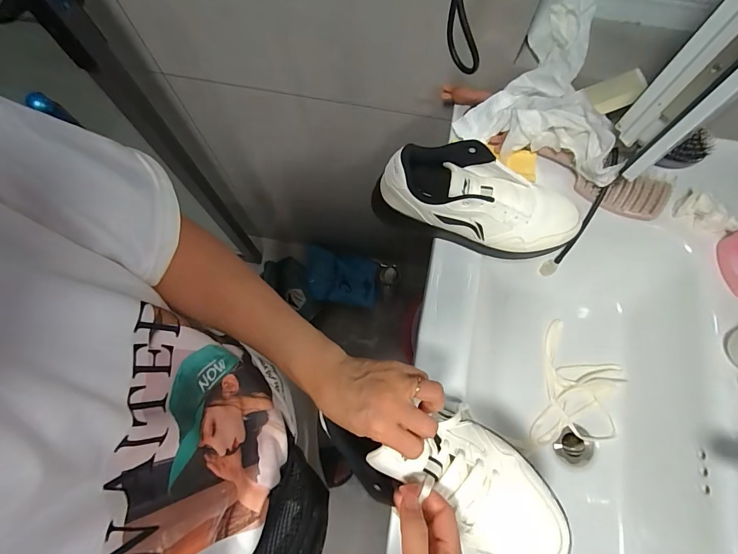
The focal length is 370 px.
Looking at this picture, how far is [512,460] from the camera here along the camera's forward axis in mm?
379

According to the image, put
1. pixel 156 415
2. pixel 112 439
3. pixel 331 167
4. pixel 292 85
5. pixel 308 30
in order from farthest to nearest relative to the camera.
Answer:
1. pixel 331 167
2. pixel 292 85
3. pixel 308 30
4. pixel 156 415
5. pixel 112 439

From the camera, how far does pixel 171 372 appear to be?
0.26 m

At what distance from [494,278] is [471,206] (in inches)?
7.74

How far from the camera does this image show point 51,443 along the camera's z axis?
176mm

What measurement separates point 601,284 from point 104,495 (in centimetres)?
67.5

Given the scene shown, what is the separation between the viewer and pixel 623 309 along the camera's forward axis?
605 millimetres

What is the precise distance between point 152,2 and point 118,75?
0.13 m

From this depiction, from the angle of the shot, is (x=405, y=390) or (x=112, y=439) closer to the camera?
(x=112, y=439)

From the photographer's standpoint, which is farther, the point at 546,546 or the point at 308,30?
the point at 308,30

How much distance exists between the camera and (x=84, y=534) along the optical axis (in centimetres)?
18.8

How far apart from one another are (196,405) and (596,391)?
1.881 ft

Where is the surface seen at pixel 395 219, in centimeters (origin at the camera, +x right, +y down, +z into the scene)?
(3.7, -8.0, 51.9)

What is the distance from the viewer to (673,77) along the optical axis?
0.39 metres

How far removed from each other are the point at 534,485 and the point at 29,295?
0.43m

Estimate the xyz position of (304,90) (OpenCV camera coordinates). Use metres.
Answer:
(-0.119, -0.346, 0.686)

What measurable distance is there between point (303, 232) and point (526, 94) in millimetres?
894

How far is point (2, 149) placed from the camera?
19.2 centimetres

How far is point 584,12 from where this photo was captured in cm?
53.7

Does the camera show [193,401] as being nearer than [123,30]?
Yes

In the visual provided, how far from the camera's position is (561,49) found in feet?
1.76

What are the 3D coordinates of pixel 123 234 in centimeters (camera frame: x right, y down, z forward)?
(-17.4, -3.0, 26.2)

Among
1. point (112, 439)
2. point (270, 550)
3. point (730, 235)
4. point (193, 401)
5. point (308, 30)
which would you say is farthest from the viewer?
point (308, 30)
